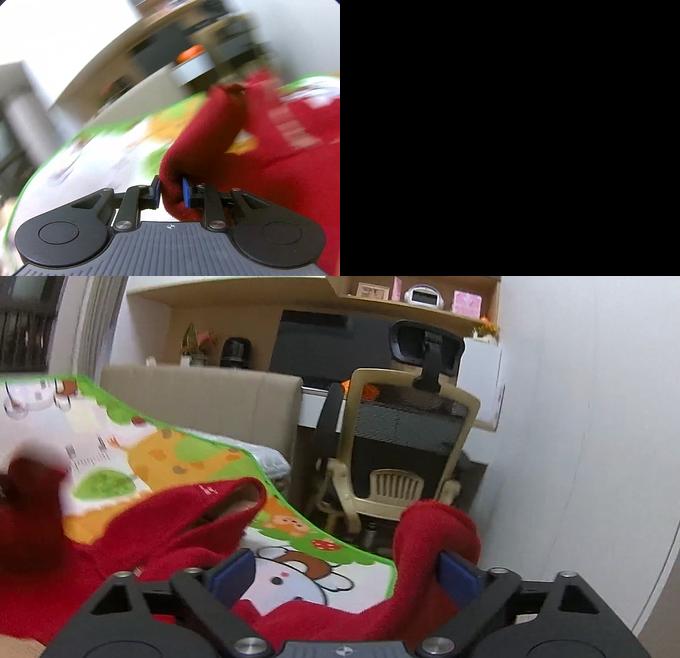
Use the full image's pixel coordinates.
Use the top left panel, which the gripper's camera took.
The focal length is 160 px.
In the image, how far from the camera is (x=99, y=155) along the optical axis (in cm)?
48.8

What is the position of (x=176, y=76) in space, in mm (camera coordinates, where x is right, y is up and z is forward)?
(46, 548, 1271)

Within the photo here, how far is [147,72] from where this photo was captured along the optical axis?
164.5 cm

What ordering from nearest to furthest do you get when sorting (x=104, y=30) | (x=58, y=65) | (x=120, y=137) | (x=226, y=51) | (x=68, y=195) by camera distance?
(x=68, y=195)
(x=120, y=137)
(x=226, y=51)
(x=104, y=30)
(x=58, y=65)

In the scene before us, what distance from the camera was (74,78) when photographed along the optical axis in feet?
4.777

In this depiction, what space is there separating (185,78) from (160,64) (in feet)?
1.603

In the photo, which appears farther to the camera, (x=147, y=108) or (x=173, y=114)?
(x=147, y=108)

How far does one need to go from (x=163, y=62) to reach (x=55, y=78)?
4.312ft

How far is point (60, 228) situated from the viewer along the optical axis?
4.8cm

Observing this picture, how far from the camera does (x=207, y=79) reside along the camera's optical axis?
1339 millimetres

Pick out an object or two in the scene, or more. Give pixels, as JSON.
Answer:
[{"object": "red fleece garment", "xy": [265, 153]}]

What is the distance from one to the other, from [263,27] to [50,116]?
311.6cm

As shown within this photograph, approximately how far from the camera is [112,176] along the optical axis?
0.439m

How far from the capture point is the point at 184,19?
4.500 feet

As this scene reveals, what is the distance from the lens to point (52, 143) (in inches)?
79.39

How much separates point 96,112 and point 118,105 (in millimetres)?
796

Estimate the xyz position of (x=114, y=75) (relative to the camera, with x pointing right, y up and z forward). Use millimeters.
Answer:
(-698, 815, 1786)

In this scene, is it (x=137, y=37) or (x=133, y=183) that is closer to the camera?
(x=133, y=183)
